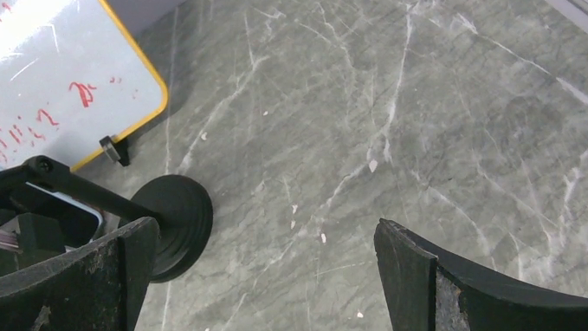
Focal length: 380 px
To get my fingers lined up with the black stand at pixel 170,200, which way and how far do I move sideways in cm? Positive means right.
-10.7
Distance from the jaw tips to the black stand at pixel 170,200 along the approach axis in cm?
15.0
